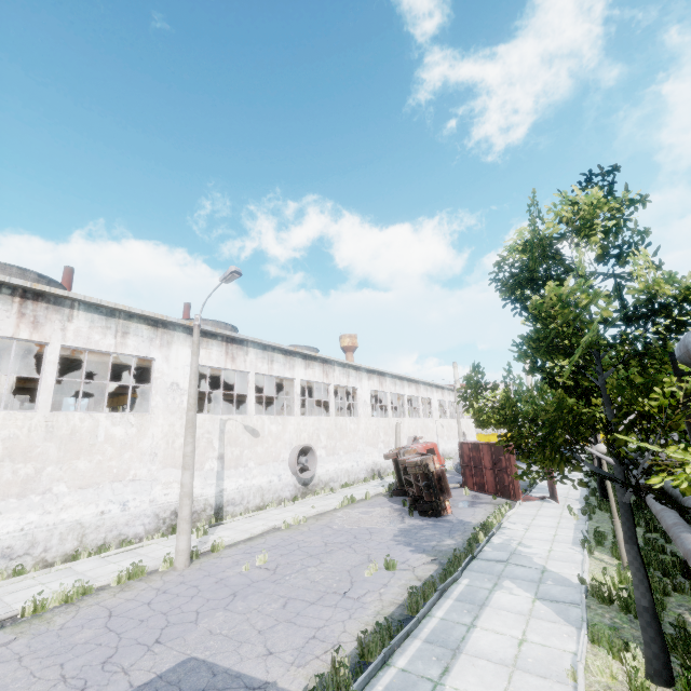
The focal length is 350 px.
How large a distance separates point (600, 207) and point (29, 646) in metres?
15.0

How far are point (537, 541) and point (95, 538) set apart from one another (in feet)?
55.0

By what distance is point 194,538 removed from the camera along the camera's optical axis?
49.2ft

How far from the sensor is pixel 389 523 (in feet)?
52.6

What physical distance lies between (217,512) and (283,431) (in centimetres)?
618

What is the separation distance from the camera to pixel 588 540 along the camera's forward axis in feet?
39.0

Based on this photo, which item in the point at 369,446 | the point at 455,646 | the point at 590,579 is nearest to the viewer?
the point at 455,646

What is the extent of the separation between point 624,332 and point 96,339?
696 inches

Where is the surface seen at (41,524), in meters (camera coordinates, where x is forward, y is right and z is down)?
(12.24, -10.77, 6.33)

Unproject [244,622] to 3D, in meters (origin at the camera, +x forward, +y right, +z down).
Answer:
(8.02, -2.34, 6.43)

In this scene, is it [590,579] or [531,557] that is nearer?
[590,579]

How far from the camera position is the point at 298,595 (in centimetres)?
924

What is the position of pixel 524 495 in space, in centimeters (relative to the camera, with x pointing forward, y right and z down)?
(2034, 1052, 881)

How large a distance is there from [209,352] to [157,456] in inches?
229

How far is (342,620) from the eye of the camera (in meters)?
7.92

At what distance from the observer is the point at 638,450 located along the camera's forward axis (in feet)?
20.3

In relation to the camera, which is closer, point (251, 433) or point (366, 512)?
point (366, 512)

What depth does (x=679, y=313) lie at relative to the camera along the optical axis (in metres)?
5.96

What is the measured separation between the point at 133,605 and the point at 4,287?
461 inches

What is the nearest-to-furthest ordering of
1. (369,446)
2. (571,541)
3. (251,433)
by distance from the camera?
(571,541)
(251,433)
(369,446)

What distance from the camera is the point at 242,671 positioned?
20.9ft

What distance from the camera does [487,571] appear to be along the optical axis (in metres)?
10.2

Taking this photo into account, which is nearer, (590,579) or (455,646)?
(455,646)
